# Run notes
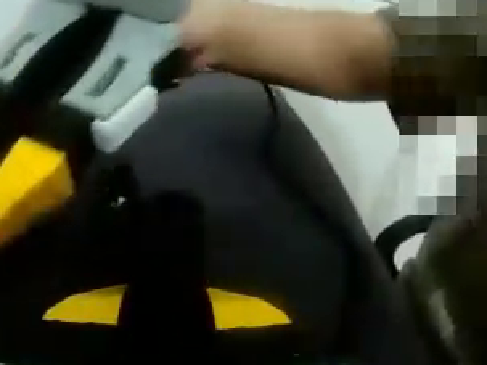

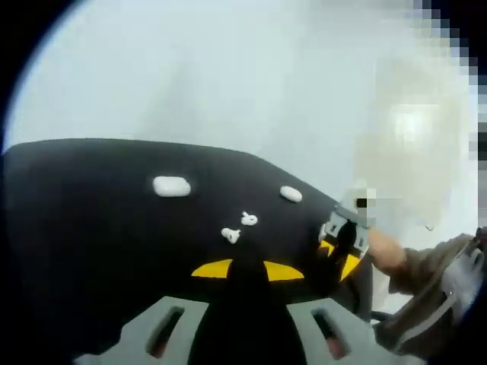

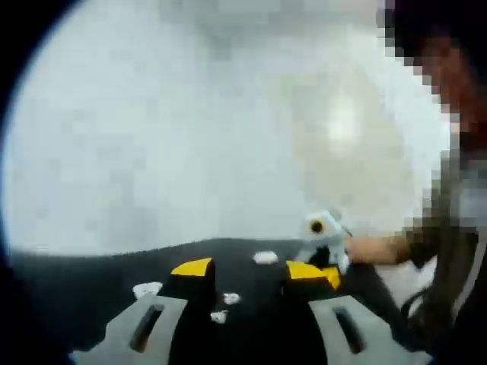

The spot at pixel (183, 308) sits five centimetres from the camera.
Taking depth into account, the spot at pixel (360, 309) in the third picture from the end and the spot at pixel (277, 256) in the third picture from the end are five centimetres apart.
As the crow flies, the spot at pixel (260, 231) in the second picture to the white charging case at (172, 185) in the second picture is fifteen centimetres.
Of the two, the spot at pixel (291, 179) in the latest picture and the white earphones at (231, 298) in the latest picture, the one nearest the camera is the white earphones at (231, 298) in the latest picture.
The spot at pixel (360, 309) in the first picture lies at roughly thirteen centimetres from the camera.
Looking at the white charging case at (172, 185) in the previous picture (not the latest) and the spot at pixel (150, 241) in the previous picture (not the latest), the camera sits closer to the spot at pixel (150, 241) in the previous picture (not the latest).
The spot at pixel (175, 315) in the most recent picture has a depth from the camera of four centimetres.
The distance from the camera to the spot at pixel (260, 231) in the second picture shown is twenty-four centimetres.
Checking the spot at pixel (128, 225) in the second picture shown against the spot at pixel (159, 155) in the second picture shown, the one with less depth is the spot at pixel (128, 225) in the second picture shown.
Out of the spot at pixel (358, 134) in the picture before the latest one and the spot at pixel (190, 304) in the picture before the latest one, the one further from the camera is the spot at pixel (358, 134) in the picture before the latest one.
